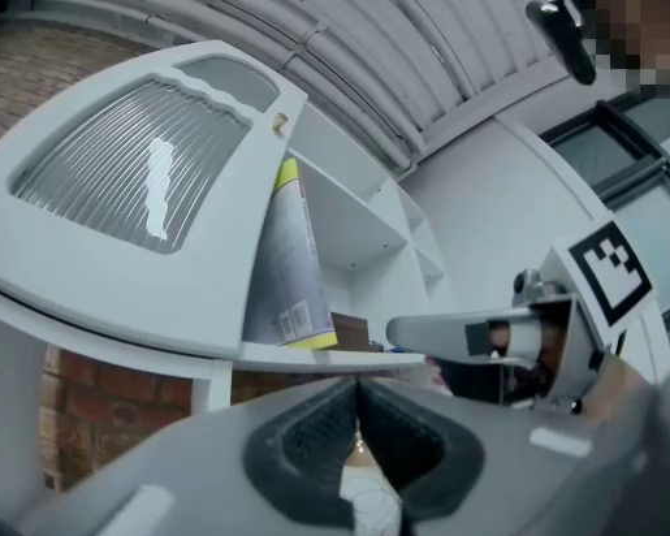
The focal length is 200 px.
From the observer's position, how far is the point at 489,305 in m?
0.731

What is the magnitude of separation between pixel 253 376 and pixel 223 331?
0.358 meters

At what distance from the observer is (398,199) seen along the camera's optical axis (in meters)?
0.663

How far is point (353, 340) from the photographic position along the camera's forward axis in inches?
15.31

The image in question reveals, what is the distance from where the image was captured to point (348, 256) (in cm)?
60.6

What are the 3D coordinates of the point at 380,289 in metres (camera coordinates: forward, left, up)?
(0.565, -0.134, -0.063)

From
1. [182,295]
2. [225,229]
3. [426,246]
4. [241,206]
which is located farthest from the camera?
[426,246]

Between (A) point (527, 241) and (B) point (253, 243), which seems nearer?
(B) point (253, 243)

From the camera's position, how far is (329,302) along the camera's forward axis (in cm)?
57.0

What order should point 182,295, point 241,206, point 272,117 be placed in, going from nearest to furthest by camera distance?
point 182,295 < point 241,206 < point 272,117

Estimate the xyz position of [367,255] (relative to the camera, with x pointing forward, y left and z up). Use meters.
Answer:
(0.605, -0.101, 0.039)

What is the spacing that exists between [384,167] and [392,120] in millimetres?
360

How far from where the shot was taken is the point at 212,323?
0.128m

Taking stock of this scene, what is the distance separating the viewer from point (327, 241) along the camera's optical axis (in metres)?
0.541

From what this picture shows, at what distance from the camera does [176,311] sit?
11.4cm

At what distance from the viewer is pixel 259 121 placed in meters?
0.268

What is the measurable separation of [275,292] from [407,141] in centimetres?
144.6

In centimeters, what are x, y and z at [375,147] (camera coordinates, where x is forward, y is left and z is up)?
(125.3, -27.0, 85.4)

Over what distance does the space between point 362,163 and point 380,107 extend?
676 mm

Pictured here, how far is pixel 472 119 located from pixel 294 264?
1794mm

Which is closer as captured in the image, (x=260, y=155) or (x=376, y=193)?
(x=260, y=155)

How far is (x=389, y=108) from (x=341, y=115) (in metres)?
0.295

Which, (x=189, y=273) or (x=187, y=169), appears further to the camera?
(x=187, y=169)
